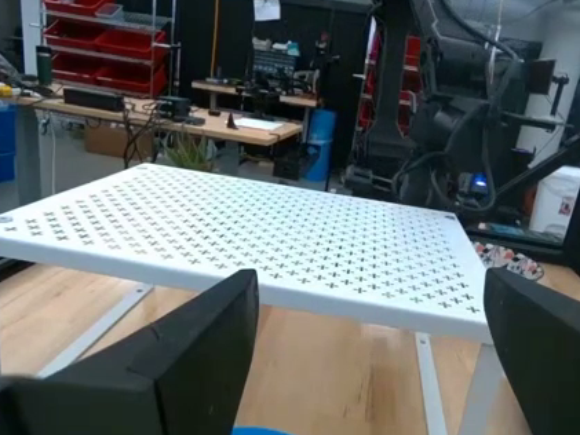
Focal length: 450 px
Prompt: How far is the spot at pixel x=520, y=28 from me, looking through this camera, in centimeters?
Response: 332.9 centimeters

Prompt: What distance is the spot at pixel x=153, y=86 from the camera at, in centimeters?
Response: 365.5 centimeters

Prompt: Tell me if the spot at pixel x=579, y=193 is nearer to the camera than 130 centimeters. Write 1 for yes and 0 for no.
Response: 1

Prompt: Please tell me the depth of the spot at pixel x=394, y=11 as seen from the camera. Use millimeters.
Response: 652 millimeters

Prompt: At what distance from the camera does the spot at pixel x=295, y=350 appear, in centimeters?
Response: 41.7 centimeters

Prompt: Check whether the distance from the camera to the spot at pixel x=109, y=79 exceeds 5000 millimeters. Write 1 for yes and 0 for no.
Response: 0

